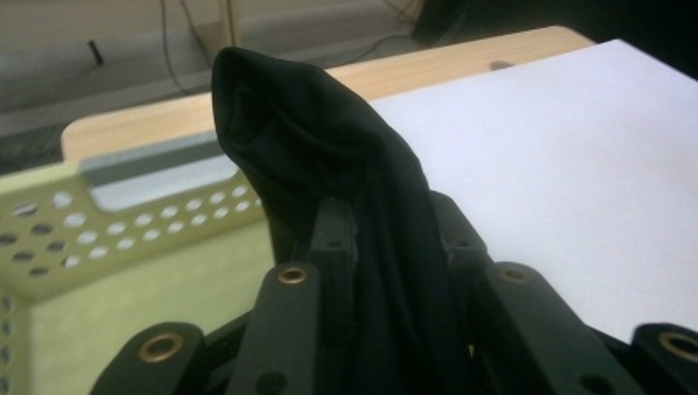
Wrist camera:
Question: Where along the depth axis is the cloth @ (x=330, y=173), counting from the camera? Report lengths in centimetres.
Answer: approx. 10.7 centimetres

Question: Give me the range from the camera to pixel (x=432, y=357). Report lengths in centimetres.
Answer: approx. 7.3 centimetres

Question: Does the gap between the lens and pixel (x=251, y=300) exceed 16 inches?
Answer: no

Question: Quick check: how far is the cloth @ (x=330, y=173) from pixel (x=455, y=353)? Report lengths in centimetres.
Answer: approx. 5.9 centimetres

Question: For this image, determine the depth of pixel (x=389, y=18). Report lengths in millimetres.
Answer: approx. 1958 millimetres

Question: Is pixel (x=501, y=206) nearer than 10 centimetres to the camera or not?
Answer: no

